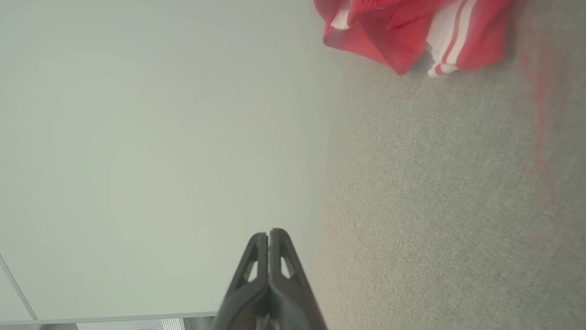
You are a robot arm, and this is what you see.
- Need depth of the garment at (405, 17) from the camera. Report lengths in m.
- 0.211 metres.
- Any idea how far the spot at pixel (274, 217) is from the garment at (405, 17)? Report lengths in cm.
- 75.3 centimetres.
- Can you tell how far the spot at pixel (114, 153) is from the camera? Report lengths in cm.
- 75.3 centimetres.
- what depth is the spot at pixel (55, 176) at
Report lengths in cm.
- 73.3 centimetres.
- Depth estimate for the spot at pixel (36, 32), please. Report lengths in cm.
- 63.5 centimetres.
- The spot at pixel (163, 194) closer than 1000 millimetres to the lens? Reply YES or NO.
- YES.
